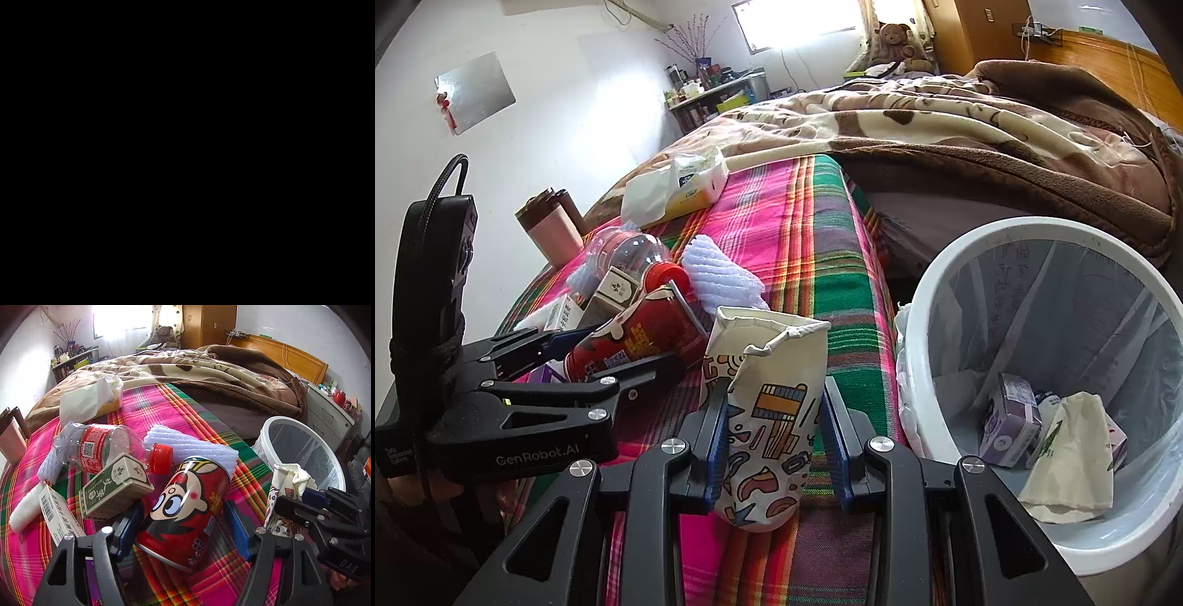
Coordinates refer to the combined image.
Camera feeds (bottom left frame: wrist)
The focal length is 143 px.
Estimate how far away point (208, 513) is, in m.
0.094
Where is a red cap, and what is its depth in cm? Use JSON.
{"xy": [161, 459], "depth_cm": 13.4}
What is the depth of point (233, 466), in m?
0.141
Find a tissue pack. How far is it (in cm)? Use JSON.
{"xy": [92, 397], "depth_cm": 20.5}
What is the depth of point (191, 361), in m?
0.606
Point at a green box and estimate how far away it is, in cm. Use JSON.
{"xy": [116, 488], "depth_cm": 9.5}
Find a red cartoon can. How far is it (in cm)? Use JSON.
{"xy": [186, 509], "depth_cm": 9.0}
